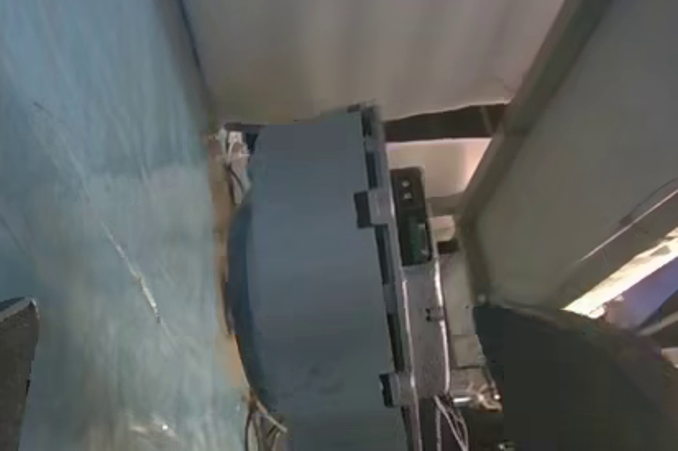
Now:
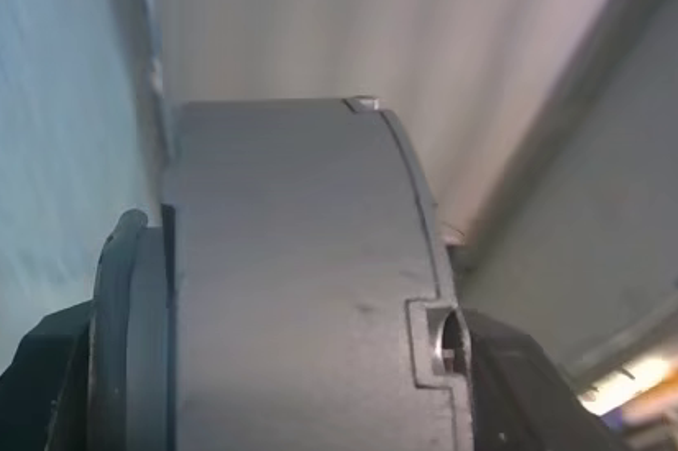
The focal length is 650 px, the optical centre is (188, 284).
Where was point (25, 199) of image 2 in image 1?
[31, 50]
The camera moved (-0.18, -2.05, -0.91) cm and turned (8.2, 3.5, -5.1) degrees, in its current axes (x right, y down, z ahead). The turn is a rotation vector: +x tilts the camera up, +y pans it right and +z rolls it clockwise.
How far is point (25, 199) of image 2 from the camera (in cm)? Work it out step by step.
Match in image 1: (31, 50)
Lens distortion: small
With the camera's turn undone = (31, 50) rotated by (-8.2, -3.5, 5.1) degrees = (13, 134)
Parallax in y = 134 - 199 = -65 px
Pixels from centre = 134 - 284 = -150 px
Depth = (focal length * move down - pixels from centre * move ahead) / parallax = (650 * (-2.05) - (-150) * (-0.91)) / (-65) = (-1332.5 - 136.5) / (-65) = -1469 / (-65) = 22.6 cm
